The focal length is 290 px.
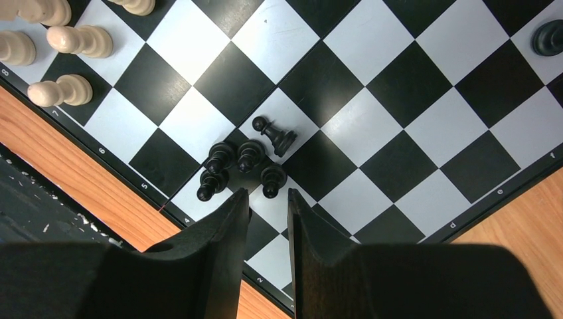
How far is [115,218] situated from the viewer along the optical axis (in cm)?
20.2

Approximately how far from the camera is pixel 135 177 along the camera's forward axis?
17.2 cm

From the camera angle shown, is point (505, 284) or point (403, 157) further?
point (403, 157)

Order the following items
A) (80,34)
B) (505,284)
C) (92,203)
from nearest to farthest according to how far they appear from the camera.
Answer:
(505,284) → (80,34) → (92,203)

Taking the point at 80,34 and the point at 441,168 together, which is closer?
the point at 80,34

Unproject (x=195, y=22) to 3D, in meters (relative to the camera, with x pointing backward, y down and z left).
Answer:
(-0.141, -0.067, 0.041)

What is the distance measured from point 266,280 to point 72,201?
147mm

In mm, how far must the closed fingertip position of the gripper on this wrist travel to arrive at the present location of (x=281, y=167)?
20

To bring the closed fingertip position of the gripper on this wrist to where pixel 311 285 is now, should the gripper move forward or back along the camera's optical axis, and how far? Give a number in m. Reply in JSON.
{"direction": "back", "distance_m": 0.101}

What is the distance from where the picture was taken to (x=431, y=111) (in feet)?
0.488

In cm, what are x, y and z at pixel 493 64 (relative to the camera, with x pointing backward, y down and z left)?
(-13.9, -4.6, -10.6)

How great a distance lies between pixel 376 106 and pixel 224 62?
8.2cm

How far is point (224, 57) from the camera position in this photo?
146 mm

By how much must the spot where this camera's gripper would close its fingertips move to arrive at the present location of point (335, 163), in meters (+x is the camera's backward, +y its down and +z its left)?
(-0.012, -0.016, -0.038)

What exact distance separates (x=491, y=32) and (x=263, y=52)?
110 mm

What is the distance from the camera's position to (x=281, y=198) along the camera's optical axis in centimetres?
17.1

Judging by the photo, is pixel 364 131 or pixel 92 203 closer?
pixel 364 131

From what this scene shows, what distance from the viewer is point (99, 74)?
153mm

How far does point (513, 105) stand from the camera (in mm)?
145

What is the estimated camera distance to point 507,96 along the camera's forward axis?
144 millimetres

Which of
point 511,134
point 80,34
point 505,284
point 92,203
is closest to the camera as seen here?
point 505,284

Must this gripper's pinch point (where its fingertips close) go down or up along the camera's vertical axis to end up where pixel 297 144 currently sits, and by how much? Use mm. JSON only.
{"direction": "up", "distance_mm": 27}

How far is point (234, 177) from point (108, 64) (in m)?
0.090

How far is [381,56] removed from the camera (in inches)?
5.56

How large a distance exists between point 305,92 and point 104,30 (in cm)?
10.6

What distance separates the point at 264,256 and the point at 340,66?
12.4cm

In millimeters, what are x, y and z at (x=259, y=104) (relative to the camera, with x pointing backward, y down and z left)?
(-153, -29, 10)
